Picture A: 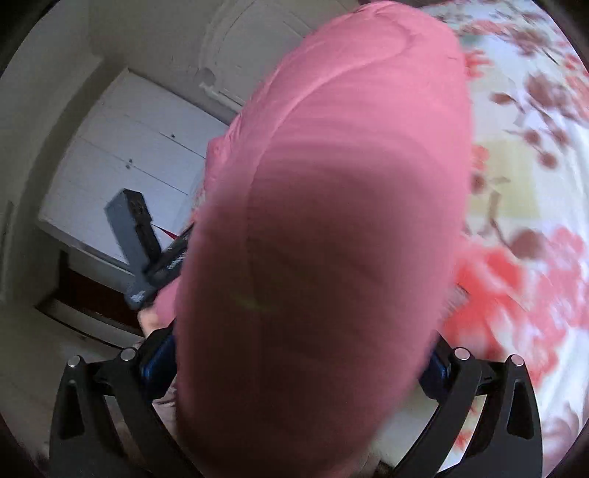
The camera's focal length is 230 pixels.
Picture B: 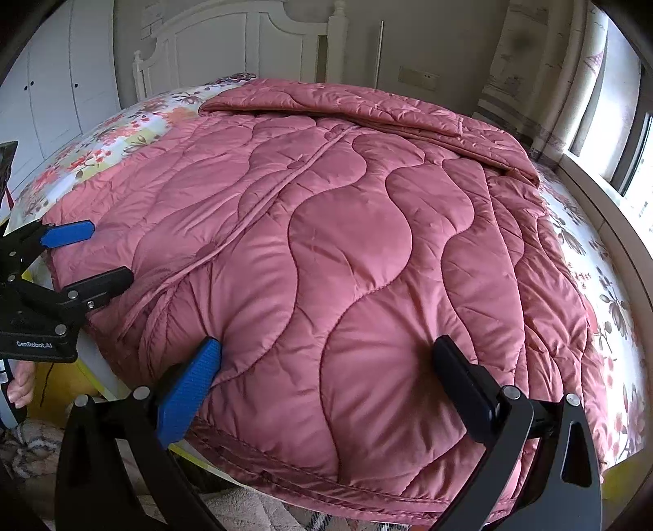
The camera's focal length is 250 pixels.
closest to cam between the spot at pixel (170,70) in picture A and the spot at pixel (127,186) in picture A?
The spot at pixel (170,70) in picture A.
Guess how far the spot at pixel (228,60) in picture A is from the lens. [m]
1.16 m.
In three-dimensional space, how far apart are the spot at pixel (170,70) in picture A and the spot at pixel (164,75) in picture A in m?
0.13 m.
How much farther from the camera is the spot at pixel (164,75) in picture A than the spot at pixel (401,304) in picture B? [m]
1.23 m.
